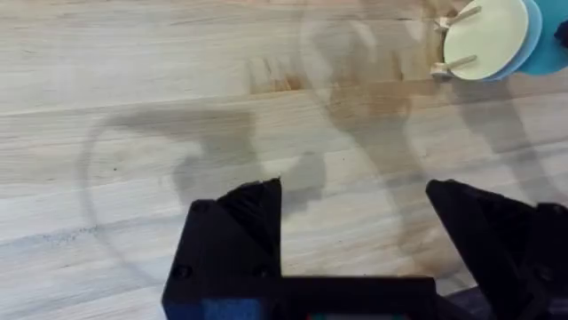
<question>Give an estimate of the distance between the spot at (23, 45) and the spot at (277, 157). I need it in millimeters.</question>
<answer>318 millimetres</answer>
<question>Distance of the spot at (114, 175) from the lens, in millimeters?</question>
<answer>393 millimetres</answer>
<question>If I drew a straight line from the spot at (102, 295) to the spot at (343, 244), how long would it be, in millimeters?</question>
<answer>326 millimetres</answer>
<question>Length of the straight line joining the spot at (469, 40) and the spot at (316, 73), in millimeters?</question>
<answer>225 millimetres</answer>
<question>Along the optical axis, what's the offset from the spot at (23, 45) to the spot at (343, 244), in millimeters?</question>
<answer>124 millimetres</answer>
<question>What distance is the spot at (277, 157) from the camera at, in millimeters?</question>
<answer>447 millimetres</answer>
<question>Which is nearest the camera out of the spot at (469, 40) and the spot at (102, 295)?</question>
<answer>The spot at (102, 295)</answer>
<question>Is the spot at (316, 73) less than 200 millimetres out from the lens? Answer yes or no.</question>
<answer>No</answer>
